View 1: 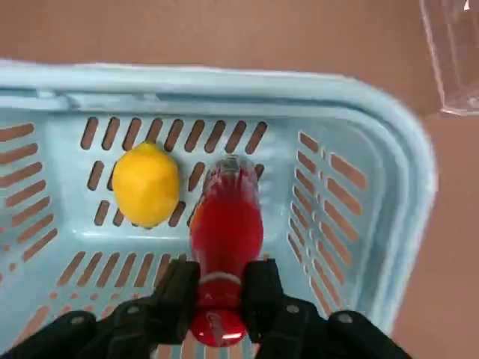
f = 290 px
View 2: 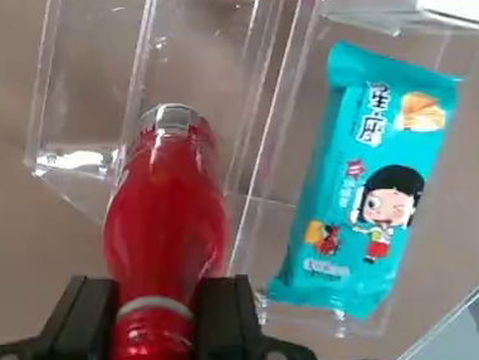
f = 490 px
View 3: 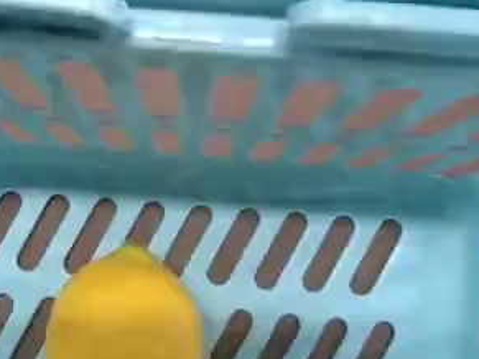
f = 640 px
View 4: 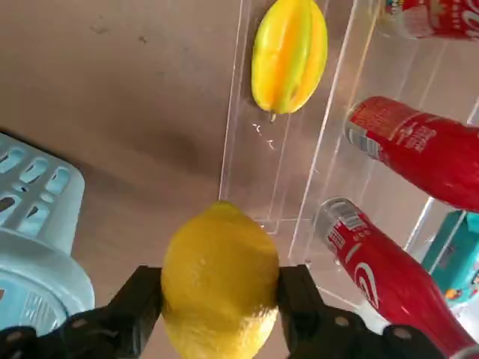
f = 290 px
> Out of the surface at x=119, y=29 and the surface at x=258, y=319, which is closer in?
surface at x=258, y=319
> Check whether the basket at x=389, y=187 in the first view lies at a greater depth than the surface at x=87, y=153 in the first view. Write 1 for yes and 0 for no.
0
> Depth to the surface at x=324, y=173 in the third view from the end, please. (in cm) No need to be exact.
21
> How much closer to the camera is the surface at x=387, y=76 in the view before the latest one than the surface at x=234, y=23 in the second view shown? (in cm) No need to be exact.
22
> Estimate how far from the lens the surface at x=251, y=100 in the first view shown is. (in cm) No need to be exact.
12
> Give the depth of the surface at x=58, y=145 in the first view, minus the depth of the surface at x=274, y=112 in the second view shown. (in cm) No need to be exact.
-9
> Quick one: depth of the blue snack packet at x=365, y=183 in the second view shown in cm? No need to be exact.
21
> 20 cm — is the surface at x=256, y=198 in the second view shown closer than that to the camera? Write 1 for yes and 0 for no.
0
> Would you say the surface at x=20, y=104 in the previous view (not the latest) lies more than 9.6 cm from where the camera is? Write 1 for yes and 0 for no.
1
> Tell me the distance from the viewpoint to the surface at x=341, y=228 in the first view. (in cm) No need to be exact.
21
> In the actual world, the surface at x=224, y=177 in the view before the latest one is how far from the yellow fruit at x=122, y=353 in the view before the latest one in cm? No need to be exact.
10
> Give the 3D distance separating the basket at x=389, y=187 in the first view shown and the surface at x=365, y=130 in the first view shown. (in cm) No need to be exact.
4
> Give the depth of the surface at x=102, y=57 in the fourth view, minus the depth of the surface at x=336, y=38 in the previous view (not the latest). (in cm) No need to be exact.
14
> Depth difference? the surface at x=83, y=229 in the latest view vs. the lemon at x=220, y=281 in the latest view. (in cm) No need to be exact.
22
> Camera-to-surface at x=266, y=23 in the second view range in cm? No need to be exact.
37
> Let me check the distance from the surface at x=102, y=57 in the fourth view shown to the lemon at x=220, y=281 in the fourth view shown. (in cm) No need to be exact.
24
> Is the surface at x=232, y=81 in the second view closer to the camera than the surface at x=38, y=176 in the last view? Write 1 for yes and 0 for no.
0
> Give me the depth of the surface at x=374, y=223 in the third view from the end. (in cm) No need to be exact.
22
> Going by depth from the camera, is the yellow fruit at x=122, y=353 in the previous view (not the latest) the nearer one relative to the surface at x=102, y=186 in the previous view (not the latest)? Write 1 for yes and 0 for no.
1
